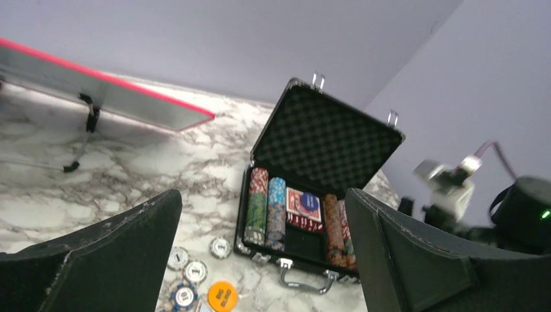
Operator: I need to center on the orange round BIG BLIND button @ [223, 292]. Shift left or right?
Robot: I'd say left.
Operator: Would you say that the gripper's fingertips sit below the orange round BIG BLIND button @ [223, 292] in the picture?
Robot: No.
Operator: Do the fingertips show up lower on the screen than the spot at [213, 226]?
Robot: No.
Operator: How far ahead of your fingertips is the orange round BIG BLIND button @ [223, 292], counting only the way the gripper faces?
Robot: About 49 mm.
